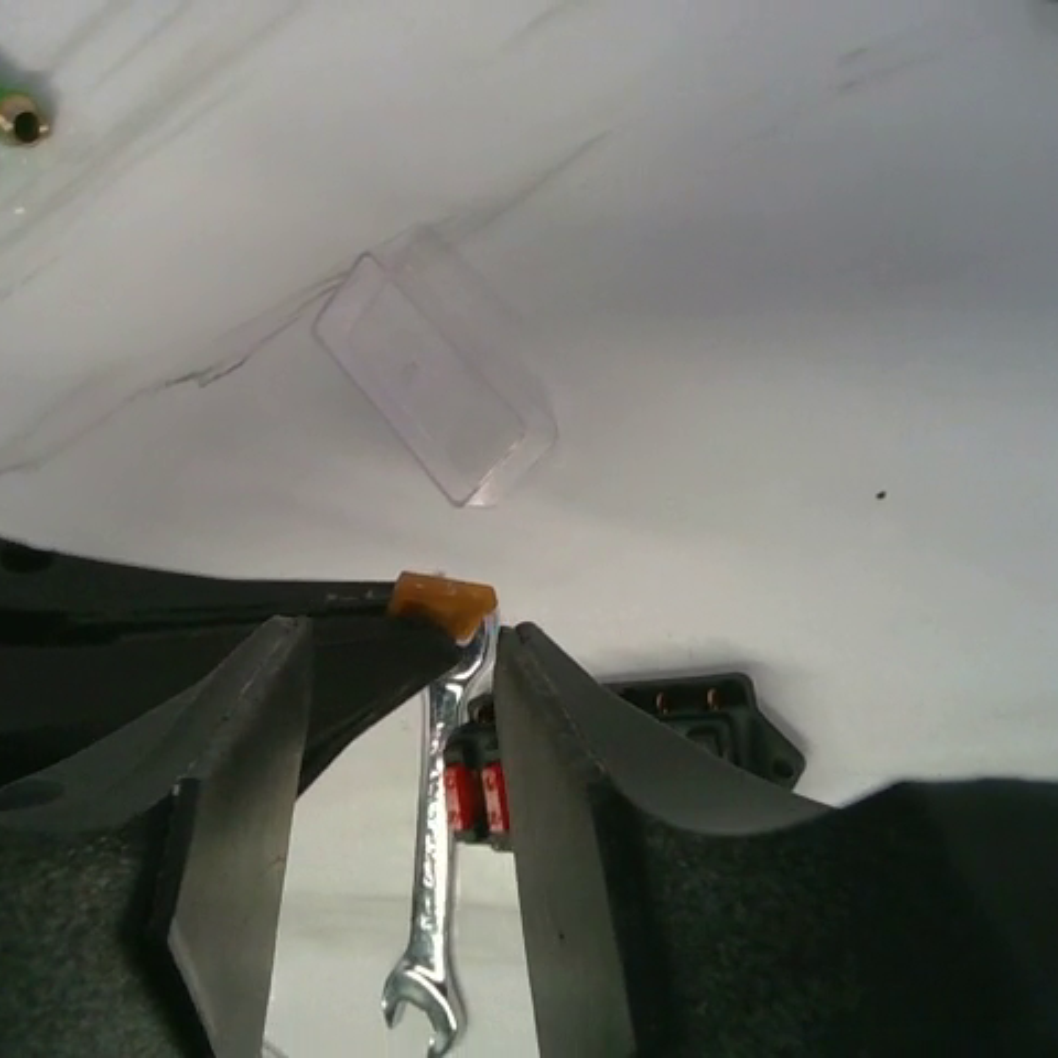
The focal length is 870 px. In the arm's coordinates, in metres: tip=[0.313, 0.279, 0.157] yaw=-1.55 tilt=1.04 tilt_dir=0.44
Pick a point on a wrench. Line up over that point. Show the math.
Wrench: pixel (424, 975)
Going straight down, the gripper lands at: (438, 632)
Error right in the image: about -0.093 m
Error up in the image: about -0.140 m
Image right, in the arm's axes = (cos(yaw), sin(yaw)) = (cos(-1.55), sin(-1.55)) = (0.021, -1.000)
Image up, in the arm's axes = (-sin(yaw), cos(yaw)) = (1.000, 0.021)
Move = error right * image right + error up * image up = -0.093 * (0.021, -1.000) + (-0.140) * (1.000, 0.021) = (-0.142, 0.090) m
Target = tip + move = (0.313, 0.279) + (-0.142, 0.090) = (0.171, 0.369) m
Length of the move = sqrt((-0.142)^2 + 0.090^2) = 0.168 m
Lined up to begin with (within 0.02 m)? 0.168 >= 0.02, so no
